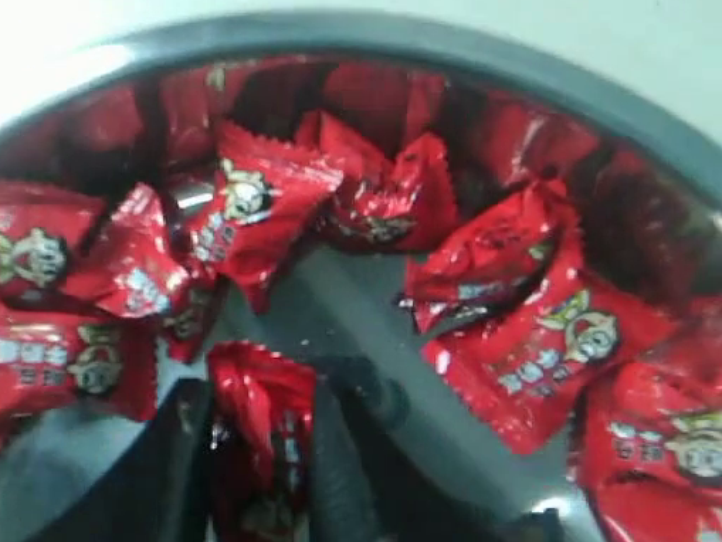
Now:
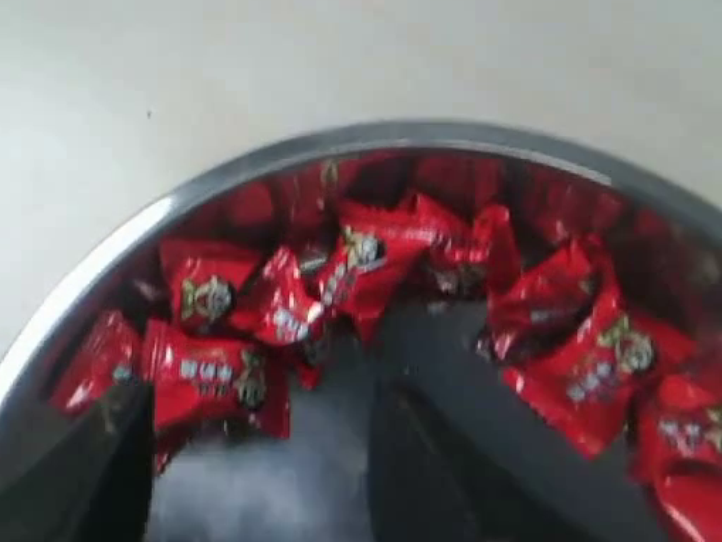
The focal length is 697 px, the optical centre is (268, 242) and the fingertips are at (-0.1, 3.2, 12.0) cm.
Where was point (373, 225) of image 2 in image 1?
[261, 162]
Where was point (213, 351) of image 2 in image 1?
[41, 326]
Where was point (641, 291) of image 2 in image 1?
[610, 250]
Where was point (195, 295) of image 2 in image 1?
[12, 254]
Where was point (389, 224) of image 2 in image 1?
[281, 161]
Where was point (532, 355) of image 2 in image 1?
[461, 333]
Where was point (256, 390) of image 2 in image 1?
[102, 374]
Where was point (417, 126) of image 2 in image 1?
[334, 21]
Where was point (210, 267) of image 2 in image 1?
[31, 217]
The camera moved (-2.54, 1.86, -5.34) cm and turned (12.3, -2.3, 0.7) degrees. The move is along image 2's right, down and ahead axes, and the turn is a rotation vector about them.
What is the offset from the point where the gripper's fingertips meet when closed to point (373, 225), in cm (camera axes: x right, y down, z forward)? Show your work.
Match in image 1: (261, 162)
Lens distortion: small
With the camera's turn undone = (261, 162) rotated by (-12.3, 2.3, -0.7) degrees = (289, 312)
Shift in y = 312 - 225 = 87 px
Pixels from centre = 312 - 242 = 70 px
Depth = (focal length · move down - pixels from centre · move ahead) / shift = (697 · 1.86 - 70 · (-5.34)) / 87 = (1296.42 - (-373.8)) / 87 = 1670.22 / 87 = 19.2 cm
Right of the camera = (x - centre x) · depth / focal length = (373 - 268) · 19.2 / 697 = 2.9 cm
Down from the camera = (y - centre y) · depth / focal length = (225 - 242) · 19.2 / 697 = -0.5 cm
From the fingertips = (right, down, depth) - fingertips = (2.9, -0.5, 19.2) - (-0.1, 3.2, 12.0) = (3.0, -3.7, 7.2) cm
If I closed now, would that point be between the fingertips? no
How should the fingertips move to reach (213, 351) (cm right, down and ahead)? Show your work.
Match in image 1: (41, 326)
Lens distortion: small
With the camera's turn undone = (41, 326) rotated by (-12.3, 2.3, -0.7) degrees = (63, 485)
Shift in x = 63 - 213 = -150 px
Pixels from centre = 63 - 268 = -205 px
Depth = (focal length · move right - pixels from centre · move ahead) / shift = (697 · (-2.54) - (-205) · (-5.34)) / (-150) = (-1770.38 - 1094.7) / (-150) = -2865.08 / (-150) = 19.1 cm
Right of the camera = (x - centre x) · depth / focal length = (213 - 268) · 19.1 / 697 = -1.5 cm
Down from the camera = (y - centre y) · depth / focal length = (351 - 242) · 19.1 / 697 = 3.0 cm
From the fingertips = (right, down, depth) - fingertips = (-1.5, 3.0, 19.1) - (-0.1, 3.2, 12.0) = (-1.4, -0.2, 7.1) cm
If I closed now, would that point be between the fingertips? no
